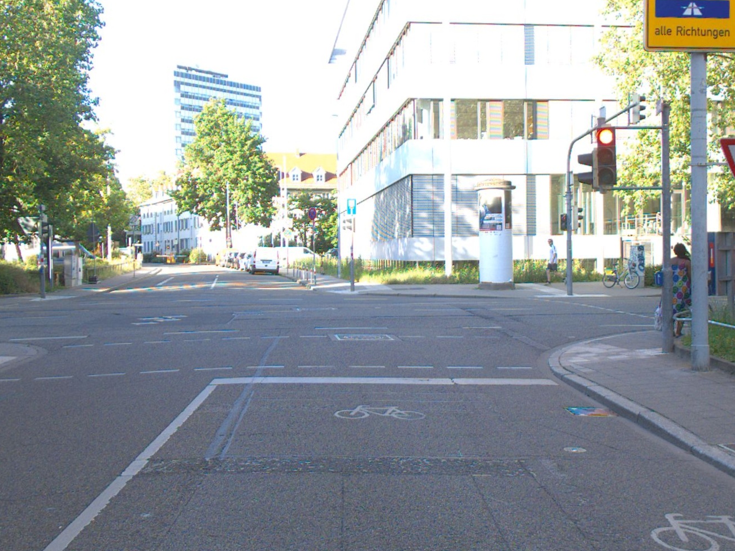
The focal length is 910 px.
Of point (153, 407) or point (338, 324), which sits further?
point (338, 324)

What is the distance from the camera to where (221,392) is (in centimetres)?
1038

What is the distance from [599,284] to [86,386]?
2887cm

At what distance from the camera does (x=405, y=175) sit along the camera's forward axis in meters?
48.0

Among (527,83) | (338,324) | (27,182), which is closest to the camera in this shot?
(338,324)

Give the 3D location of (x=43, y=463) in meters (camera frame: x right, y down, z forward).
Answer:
(-2.53, 1.40, 7.21)

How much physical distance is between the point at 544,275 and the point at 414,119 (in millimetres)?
11320

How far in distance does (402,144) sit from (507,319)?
30.9 metres

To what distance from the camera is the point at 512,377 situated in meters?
11.6

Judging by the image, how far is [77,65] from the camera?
1420 inches

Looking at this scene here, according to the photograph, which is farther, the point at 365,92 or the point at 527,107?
the point at 365,92

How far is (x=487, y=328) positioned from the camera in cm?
1862

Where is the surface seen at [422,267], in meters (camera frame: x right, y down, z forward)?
(2.53, -0.33, 41.61)

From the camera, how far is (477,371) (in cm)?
1231

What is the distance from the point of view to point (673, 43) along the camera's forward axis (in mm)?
11007

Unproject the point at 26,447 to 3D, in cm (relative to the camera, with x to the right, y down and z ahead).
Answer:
(-288, 139, 781)

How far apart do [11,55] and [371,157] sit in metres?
35.2

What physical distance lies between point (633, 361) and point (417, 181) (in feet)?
115

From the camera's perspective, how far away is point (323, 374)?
11740mm

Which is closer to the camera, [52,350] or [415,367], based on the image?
[415,367]

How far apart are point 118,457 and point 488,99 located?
42.1m

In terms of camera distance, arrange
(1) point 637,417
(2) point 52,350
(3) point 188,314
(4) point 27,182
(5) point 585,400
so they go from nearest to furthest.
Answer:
(1) point 637,417 < (5) point 585,400 < (2) point 52,350 < (3) point 188,314 < (4) point 27,182

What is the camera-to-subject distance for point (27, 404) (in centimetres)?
1022
